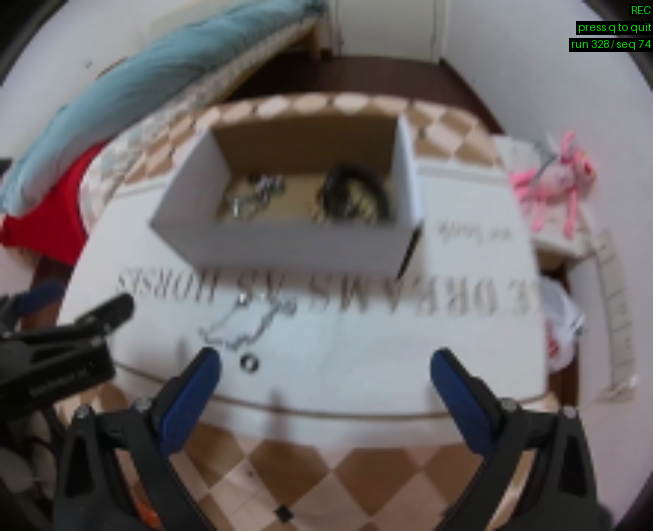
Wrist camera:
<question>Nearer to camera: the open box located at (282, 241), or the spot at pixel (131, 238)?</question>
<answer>open box located at (282, 241)</answer>
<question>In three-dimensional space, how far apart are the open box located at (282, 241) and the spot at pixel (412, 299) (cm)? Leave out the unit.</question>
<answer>10.2</answer>
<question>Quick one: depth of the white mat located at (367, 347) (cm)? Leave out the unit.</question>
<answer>16.6</answer>
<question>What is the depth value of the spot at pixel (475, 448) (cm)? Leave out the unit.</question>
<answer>6.1</answer>
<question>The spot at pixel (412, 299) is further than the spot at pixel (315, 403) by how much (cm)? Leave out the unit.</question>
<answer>2.4</answer>
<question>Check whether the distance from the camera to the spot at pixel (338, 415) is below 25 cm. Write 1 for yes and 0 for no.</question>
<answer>1</answer>
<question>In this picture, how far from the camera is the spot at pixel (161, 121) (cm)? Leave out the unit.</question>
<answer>38.4</answer>
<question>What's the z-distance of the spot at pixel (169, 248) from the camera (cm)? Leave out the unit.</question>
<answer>22.1</answer>
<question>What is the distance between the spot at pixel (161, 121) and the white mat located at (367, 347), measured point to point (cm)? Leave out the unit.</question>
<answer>58.8</answer>
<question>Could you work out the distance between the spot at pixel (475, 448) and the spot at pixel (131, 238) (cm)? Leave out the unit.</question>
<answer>35.3</answer>
